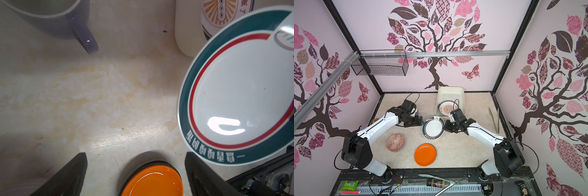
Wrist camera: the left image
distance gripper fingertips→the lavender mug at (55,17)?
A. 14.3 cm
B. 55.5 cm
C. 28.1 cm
A

